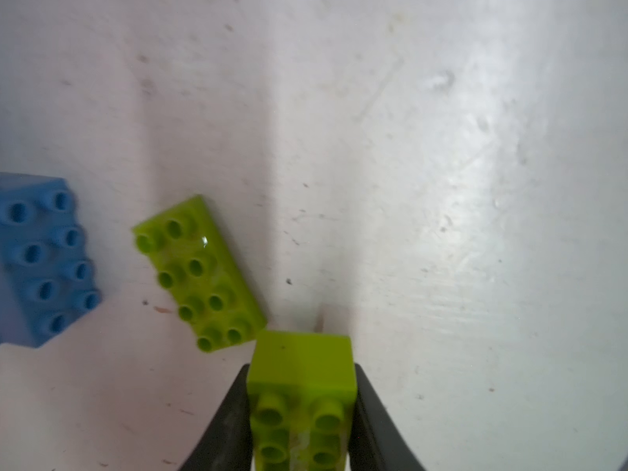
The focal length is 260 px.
With respect to the fingers, the loose lime green brick at x=199, y=273 is located on the left.
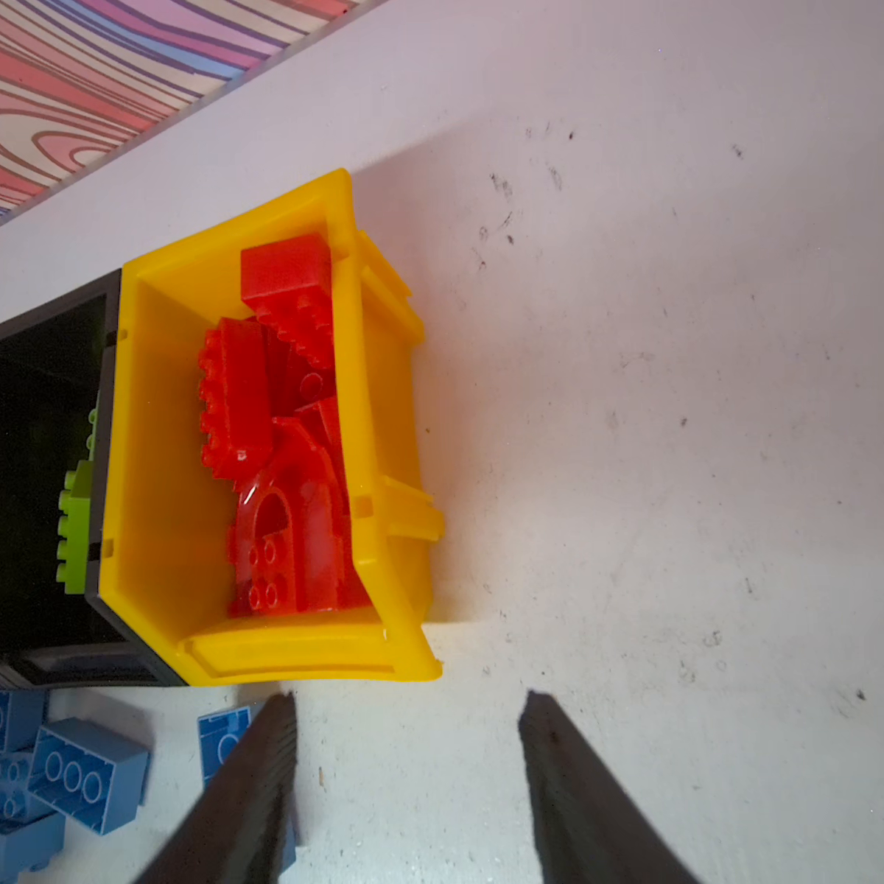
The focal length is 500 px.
With respect to the fingers, the red bricks at x=289, y=428 is located on the left.
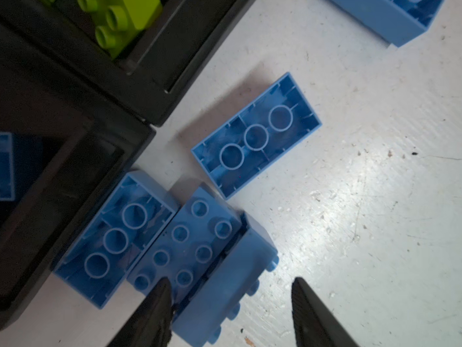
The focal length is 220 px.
With respect to the fingers, the studs-up blue brick at x=185, y=239 is located on the left.
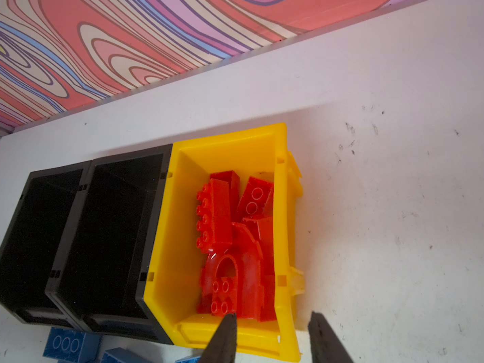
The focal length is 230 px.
With respect to the fingers, the black bins at x=126, y=157 is located on the left.
